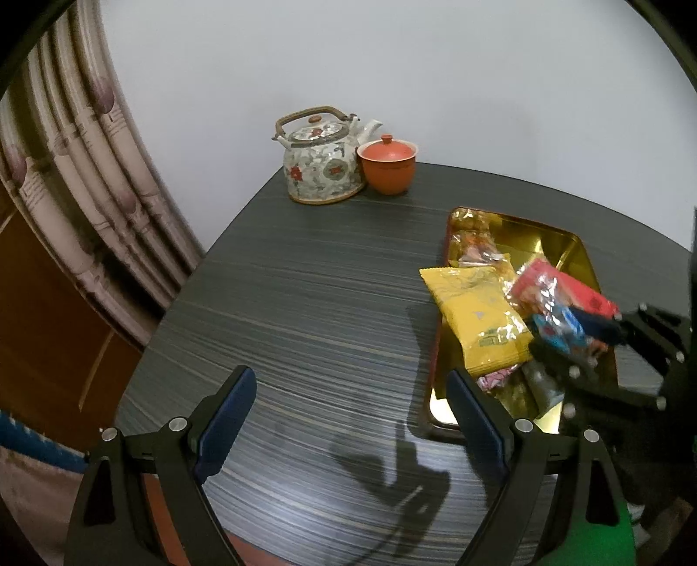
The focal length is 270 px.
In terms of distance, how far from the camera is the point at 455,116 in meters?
0.359

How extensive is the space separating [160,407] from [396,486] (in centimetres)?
24.7

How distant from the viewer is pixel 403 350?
23.6cm

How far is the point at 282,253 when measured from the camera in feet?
1.103

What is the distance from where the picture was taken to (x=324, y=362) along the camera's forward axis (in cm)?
23.8

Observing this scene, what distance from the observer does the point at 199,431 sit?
0.210ft

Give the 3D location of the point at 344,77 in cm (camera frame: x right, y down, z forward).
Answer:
(-0.8, -37.9, 35.5)

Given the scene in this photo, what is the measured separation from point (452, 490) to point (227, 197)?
0.788 metres

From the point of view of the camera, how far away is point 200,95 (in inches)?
16.41

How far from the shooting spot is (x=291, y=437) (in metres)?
0.198

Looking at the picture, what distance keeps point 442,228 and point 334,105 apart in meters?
0.310

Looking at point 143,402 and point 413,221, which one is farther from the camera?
point 413,221

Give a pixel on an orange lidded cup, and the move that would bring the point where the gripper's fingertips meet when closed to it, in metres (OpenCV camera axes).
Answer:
[388, 168], offset (0.054, -0.207, 0.205)

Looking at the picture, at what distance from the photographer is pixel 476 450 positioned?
7.4 centimetres

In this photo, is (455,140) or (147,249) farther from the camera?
(147,249)

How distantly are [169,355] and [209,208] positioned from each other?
61.4 centimetres

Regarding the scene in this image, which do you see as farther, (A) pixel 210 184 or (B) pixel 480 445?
(A) pixel 210 184

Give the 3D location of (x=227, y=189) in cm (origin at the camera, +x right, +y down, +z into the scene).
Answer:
(-33.4, -28.8, 64.1)

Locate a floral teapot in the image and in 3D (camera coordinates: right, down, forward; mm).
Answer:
[323, 166], at (-36, -181, 346)

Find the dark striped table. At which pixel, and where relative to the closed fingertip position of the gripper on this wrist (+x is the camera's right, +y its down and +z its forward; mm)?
(305,283), offset (-49, -47, 169)
